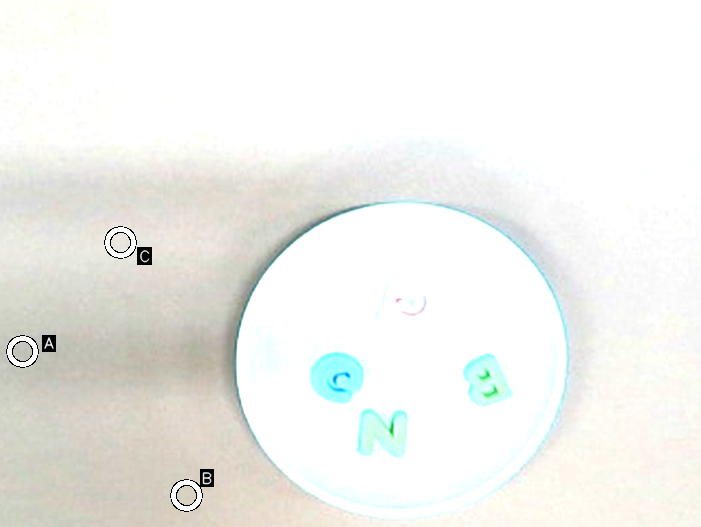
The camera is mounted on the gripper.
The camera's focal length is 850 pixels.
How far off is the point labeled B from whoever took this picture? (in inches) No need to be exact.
22 inches

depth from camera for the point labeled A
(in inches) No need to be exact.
21 inches

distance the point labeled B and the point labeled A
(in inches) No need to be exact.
6 inches

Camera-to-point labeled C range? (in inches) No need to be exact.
20 inches

